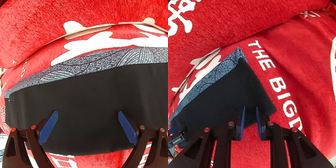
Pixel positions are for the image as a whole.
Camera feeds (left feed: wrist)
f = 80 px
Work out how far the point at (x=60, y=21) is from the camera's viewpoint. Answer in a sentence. It's about 11.5 centimeters away.
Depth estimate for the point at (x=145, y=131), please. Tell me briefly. Roughly 5.7 centimeters.
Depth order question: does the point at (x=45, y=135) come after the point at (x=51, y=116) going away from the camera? no
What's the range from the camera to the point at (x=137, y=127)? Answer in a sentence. That's 6.6 centimeters.
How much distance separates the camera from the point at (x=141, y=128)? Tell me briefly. Close to 6.4 centimeters.
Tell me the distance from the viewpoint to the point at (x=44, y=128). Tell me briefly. Somewhere near 6.7 centimeters.
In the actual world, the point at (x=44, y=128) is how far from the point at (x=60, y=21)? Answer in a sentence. That's roughly 17.4 centimeters.
